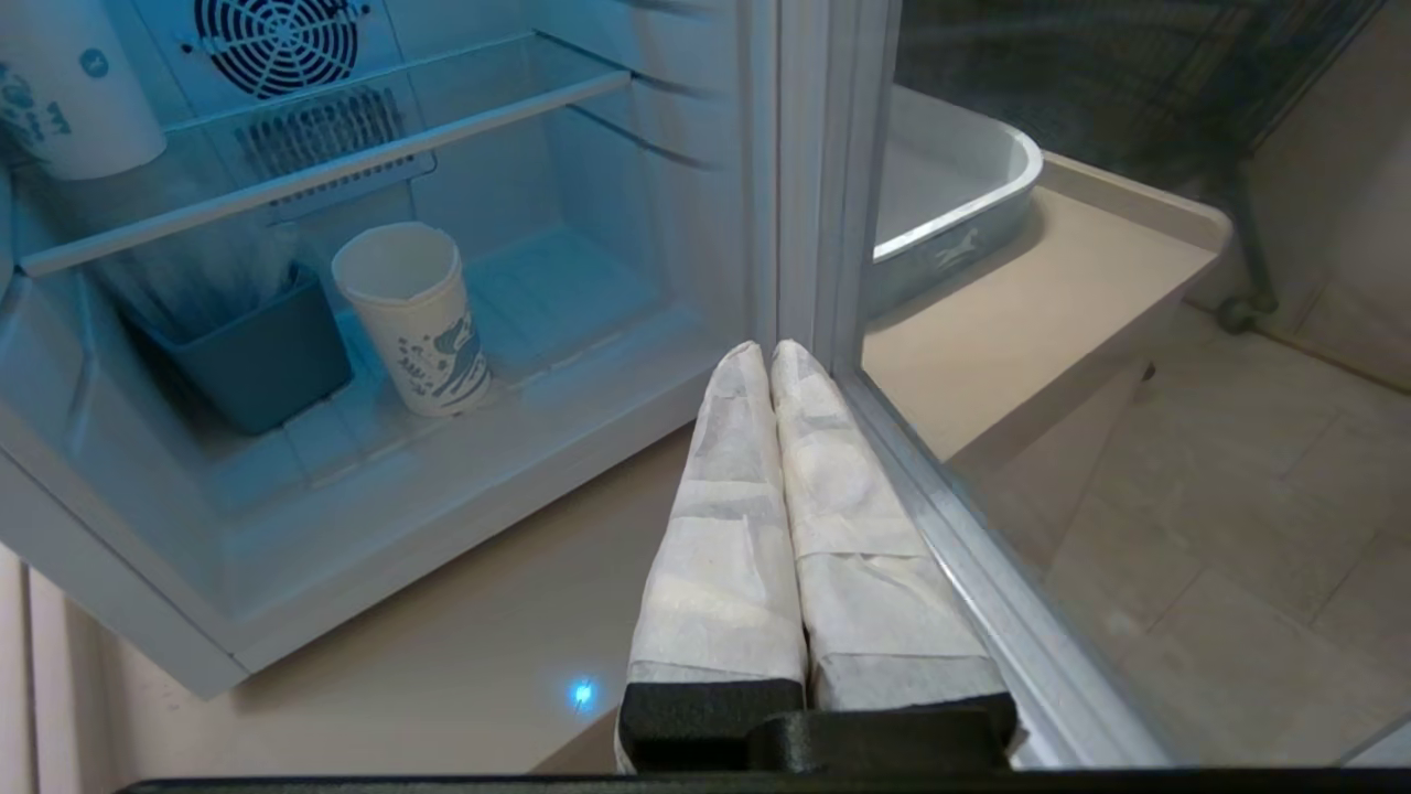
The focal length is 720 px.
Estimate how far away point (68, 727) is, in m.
0.355
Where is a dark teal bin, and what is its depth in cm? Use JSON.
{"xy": [260, 357], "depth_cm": 42.0}
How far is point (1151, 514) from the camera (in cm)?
154.7
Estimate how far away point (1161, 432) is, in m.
1.695
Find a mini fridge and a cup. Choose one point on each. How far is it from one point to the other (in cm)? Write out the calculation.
Mini fridge: at (330, 551), depth: about 38.0 cm
Cup: at (413, 320), depth: about 37.9 cm
Gap across the image: about 13.1 cm
Depth gap = 38.0 - 37.9 = 0.1 cm
Straight-line distance = sqrt(gap across the image^2 + depth gap^2) = sqrt(13.1^2 + 0.1^2) = 13.1 cm
